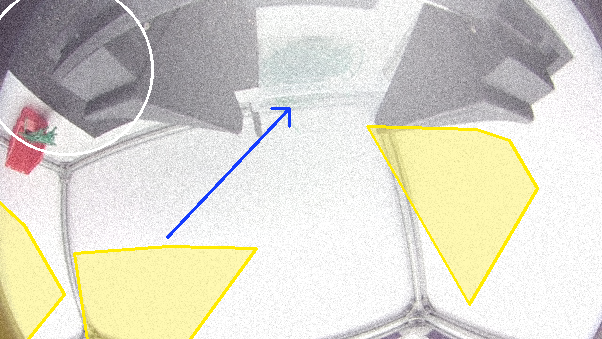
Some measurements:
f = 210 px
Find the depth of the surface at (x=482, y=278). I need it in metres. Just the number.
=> 0.329
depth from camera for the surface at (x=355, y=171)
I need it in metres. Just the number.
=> 0.640
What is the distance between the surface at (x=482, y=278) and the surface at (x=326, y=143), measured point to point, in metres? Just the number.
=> 0.572
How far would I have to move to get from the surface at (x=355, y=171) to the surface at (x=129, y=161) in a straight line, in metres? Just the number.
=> 0.781
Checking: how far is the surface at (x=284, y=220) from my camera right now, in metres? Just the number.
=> 0.586
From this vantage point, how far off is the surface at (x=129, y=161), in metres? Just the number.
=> 0.549
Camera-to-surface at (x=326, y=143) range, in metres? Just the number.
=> 0.645
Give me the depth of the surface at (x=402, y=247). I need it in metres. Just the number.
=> 0.612
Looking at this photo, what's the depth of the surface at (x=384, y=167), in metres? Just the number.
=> 0.655
